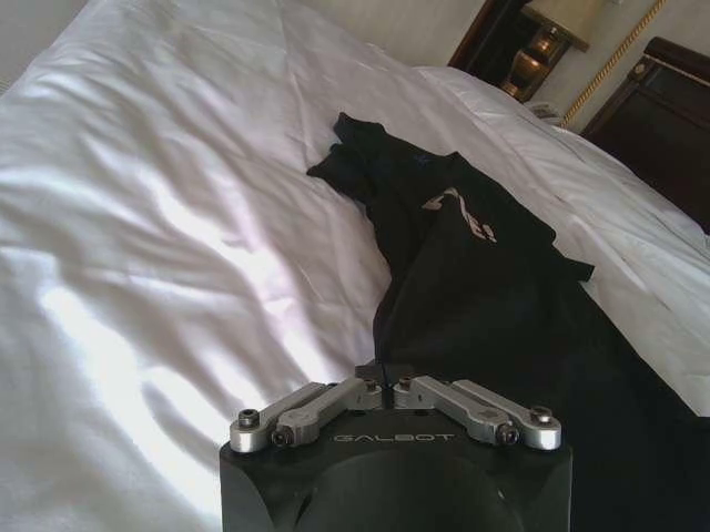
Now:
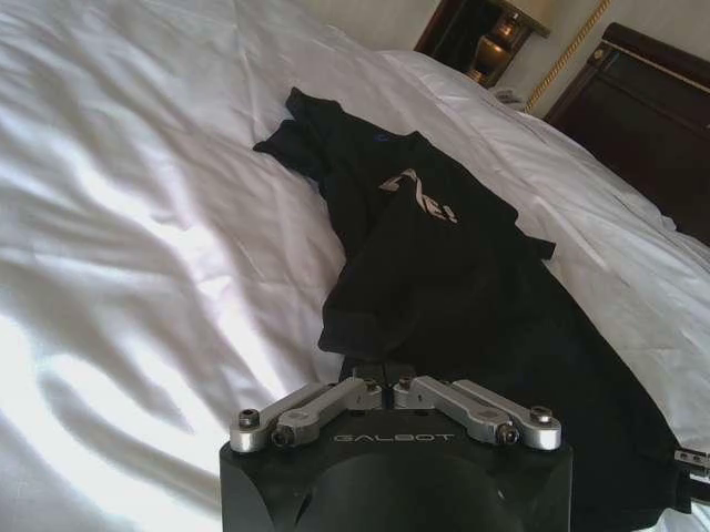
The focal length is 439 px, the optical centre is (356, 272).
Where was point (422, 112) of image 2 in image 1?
[459, 130]
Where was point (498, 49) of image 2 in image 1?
[535, 63]
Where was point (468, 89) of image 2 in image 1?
[504, 105]
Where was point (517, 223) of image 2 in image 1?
[554, 243]
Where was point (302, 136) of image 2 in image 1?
[350, 160]
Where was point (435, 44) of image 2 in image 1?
[470, 59]
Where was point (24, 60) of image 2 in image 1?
[111, 96]
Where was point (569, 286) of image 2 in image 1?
[607, 308]
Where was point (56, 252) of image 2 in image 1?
[145, 273]
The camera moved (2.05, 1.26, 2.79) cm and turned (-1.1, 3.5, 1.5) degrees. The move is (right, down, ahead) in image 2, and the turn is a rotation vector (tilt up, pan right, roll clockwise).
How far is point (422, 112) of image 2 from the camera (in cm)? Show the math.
Same point in image 1: (459, 130)
Lens distortion: small
With the camera's turn undone = (459, 130) rotated by (1.1, -3.5, -1.5) degrees = (428, 120)
Parallax in y = 120 - 112 = 8 px, too small to triangulate
Estimated depth: about 105.6 cm
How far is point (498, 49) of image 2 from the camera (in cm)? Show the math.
Same point in image 1: (535, 63)
Lens distortion: small
With the camera's turn undone = (535, 63) rotated by (1.1, -3.5, -1.5) degrees = (500, 53)
Parallax in y = 53 - 49 = 4 px, too small to triangulate
Estimated depth: about 247.1 cm
